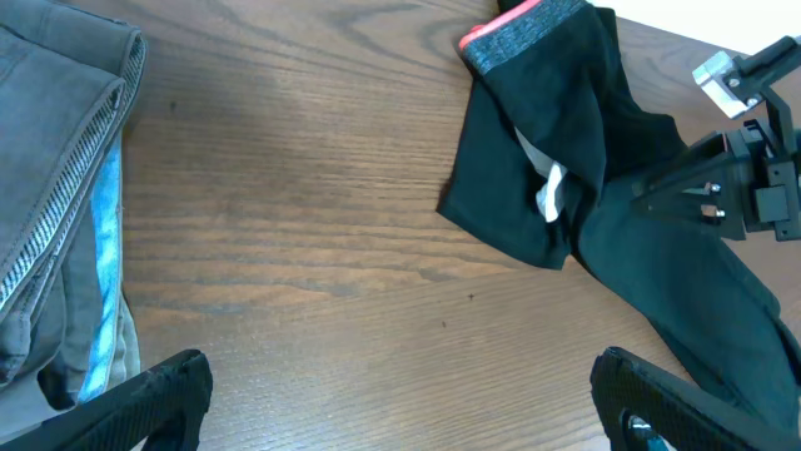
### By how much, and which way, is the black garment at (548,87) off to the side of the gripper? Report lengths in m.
0.158 to the right

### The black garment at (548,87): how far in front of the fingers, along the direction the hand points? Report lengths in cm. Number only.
39.6

